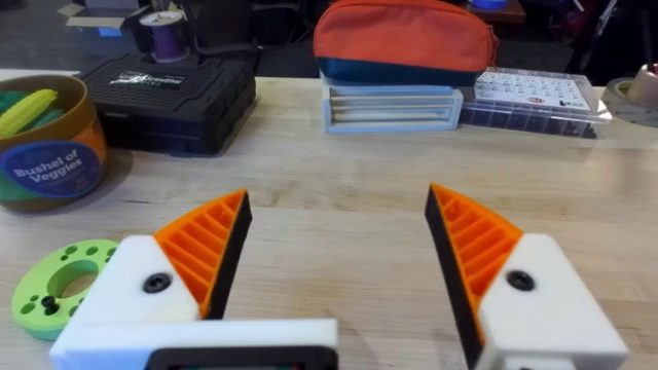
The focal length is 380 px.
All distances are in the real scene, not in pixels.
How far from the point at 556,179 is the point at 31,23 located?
4589mm

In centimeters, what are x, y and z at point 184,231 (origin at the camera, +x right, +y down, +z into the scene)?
(-5.9, 2.1, 15.0)

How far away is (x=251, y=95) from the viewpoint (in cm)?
55.5

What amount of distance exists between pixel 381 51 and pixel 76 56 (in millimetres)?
3342

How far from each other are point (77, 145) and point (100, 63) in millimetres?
215

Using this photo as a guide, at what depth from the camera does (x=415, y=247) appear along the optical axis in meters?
0.36

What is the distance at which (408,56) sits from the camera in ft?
1.58

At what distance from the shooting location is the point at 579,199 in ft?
1.36

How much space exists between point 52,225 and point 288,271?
25.2 cm

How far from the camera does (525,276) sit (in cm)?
11.8

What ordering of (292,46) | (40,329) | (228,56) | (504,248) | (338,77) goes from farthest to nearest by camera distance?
(292,46) > (228,56) > (338,77) > (40,329) > (504,248)

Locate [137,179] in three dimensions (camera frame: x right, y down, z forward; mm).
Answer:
(-229, 0, 439)

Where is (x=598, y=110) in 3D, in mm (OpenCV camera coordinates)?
(348, -91, 492)

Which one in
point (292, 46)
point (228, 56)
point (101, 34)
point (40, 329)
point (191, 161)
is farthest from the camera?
point (101, 34)

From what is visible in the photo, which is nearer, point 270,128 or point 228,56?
point 270,128

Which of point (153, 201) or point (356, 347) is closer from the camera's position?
point (356, 347)

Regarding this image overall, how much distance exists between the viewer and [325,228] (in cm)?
38.1

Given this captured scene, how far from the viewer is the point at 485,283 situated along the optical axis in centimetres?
12.2

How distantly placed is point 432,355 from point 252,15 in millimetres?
1895

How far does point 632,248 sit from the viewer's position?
14.32 inches

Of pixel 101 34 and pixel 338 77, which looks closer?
pixel 338 77

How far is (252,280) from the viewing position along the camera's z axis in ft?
1.10

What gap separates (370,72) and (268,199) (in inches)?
8.56
